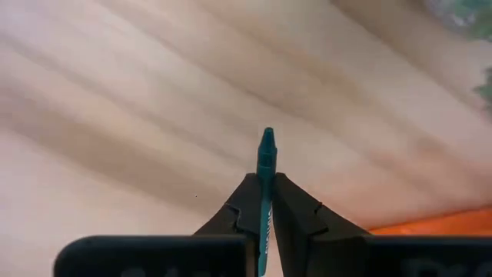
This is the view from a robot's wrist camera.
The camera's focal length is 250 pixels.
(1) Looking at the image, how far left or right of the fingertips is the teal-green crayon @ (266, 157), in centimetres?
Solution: I'd say 0.2 cm to the left.
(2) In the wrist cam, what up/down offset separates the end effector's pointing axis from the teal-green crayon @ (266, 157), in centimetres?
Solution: Roughly 1.4 cm up.
